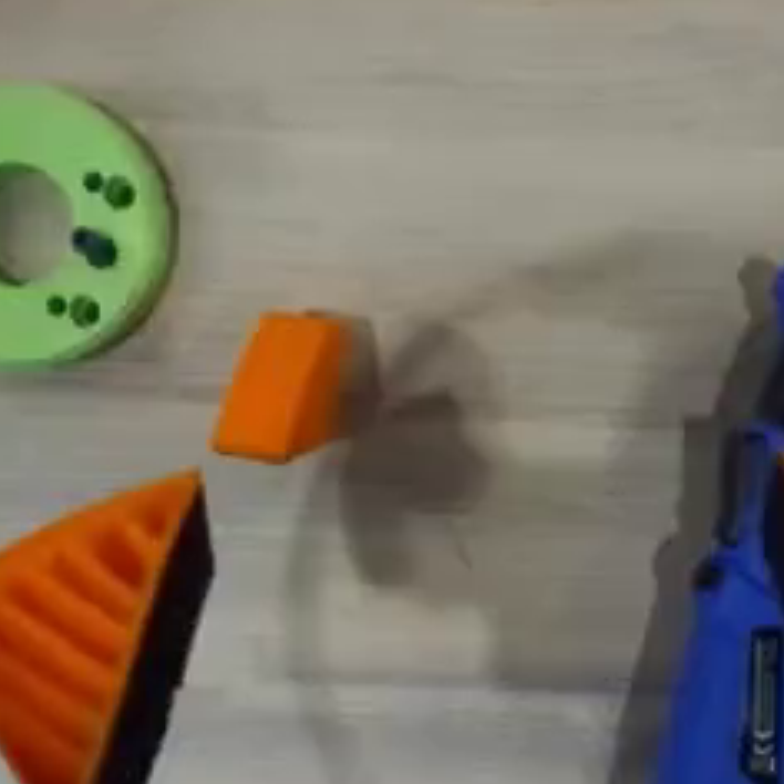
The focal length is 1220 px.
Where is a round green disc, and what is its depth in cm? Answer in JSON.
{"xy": [4, 131], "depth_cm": 37.5}
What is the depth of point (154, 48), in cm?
39.2
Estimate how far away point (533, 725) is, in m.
0.402
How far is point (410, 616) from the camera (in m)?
0.401
